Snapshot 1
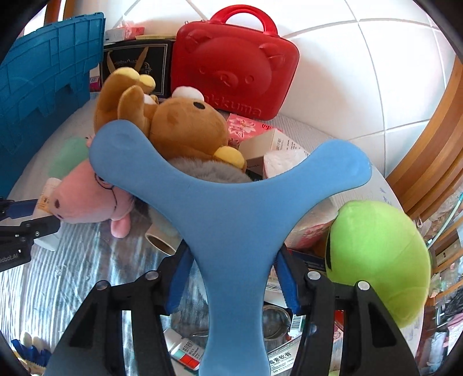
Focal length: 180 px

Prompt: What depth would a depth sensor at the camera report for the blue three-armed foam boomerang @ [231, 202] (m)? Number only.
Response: 0.111

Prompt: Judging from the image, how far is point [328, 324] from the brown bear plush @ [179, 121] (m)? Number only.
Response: 0.187

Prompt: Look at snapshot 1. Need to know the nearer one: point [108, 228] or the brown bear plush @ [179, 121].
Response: brown bear plush @ [179, 121]

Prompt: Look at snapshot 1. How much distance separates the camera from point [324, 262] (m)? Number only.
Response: 0.163

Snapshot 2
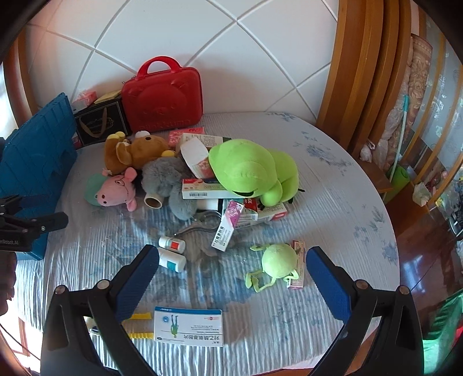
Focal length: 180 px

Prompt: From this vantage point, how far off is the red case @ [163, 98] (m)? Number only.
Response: 0.511

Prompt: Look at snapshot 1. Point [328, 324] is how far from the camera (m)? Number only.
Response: 0.045

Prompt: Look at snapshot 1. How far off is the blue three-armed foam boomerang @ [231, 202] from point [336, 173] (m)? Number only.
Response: 0.086

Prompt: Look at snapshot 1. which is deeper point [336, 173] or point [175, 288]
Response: point [336, 173]

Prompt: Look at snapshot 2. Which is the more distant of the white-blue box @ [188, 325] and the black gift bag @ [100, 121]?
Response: black gift bag

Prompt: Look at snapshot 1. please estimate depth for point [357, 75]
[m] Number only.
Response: 0.355

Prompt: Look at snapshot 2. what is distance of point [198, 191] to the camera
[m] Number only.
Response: 0.356

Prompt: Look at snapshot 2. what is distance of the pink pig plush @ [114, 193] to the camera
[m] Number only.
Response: 0.329

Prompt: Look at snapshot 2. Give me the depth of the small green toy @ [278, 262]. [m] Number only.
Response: 0.285

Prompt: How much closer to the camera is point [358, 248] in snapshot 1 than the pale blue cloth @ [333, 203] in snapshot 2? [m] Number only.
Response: 0.330

